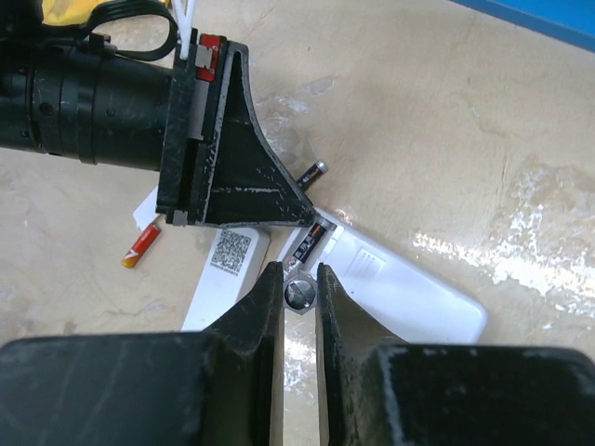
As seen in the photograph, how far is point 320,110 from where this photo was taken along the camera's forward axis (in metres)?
0.28

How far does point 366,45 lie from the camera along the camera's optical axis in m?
0.28

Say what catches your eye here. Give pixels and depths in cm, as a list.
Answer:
- small silver-ended cylinder (299, 294): 12.7 cm

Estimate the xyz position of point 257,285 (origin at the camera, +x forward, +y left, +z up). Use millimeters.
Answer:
(120, 15, -19)

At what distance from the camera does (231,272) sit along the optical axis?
0.26m

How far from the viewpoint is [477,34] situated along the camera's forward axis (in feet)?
0.82

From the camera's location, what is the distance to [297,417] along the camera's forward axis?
0.24 metres

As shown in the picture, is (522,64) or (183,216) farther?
(522,64)

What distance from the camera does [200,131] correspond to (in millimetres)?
183

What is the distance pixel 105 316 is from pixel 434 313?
27.3 cm

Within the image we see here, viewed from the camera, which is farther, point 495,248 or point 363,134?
point 363,134

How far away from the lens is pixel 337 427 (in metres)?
0.06

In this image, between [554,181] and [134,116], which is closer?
[134,116]

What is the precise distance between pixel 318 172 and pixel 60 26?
0.17 m

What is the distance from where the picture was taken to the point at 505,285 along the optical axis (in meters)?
0.22

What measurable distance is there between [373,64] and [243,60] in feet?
0.45

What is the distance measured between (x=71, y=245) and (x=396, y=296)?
30.9 centimetres

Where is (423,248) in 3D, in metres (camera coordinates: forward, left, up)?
(0.236, -0.077, -0.013)
